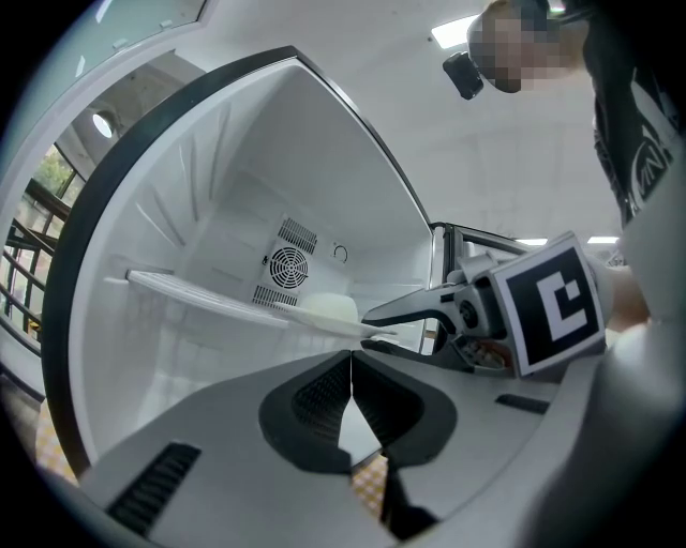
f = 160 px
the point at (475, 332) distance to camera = 7.5 cm
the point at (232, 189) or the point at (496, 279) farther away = the point at (232, 189)
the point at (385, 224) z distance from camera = 32.7 cm
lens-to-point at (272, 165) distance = 22.9 cm
